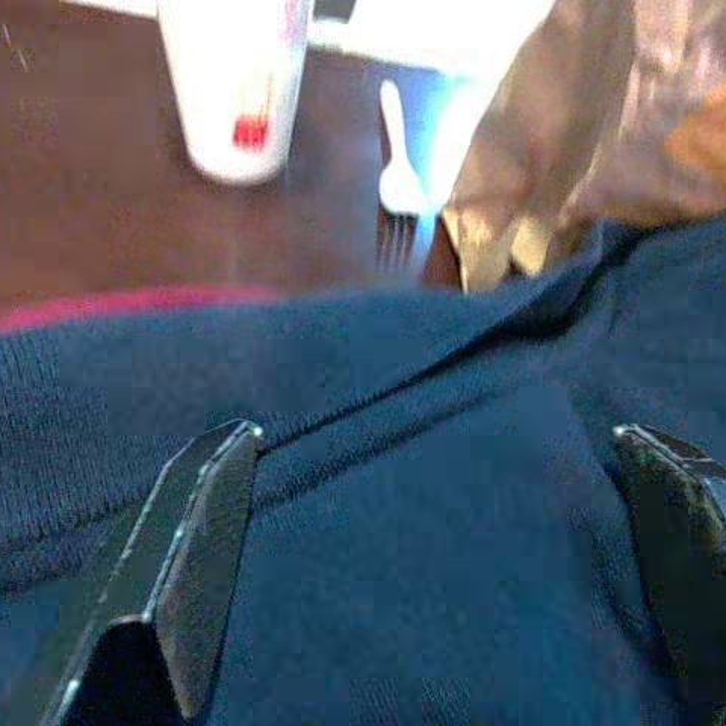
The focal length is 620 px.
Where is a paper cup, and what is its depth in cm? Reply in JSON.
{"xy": [235, 52], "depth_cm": 25.1}
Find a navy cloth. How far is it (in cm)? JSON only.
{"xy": [439, 566], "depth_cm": 10.1}
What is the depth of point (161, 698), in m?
0.07
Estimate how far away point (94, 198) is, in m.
0.31
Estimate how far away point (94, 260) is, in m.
0.29
